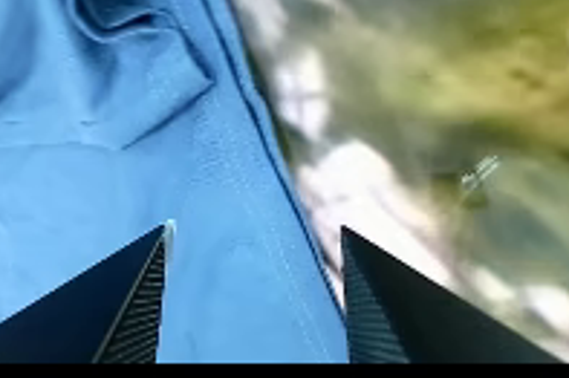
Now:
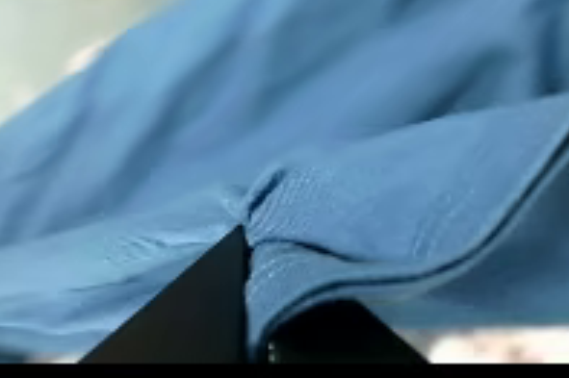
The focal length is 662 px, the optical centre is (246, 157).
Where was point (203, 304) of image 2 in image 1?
on the gripper
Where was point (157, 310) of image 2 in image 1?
on the gripper
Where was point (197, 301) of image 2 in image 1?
on the gripper
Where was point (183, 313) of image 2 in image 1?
on the gripper
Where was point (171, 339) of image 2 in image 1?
on the gripper
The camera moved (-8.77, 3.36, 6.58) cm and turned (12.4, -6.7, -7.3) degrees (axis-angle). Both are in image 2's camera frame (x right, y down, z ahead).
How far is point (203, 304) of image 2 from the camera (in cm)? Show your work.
Match in image 1: it moves with the camera, so can't triangulate
Depth ≈ 14.1 cm
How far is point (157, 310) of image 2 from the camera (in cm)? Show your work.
Match in image 1: it moves with the camera, so can't triangulate
Depth ≈ 13.8 cm
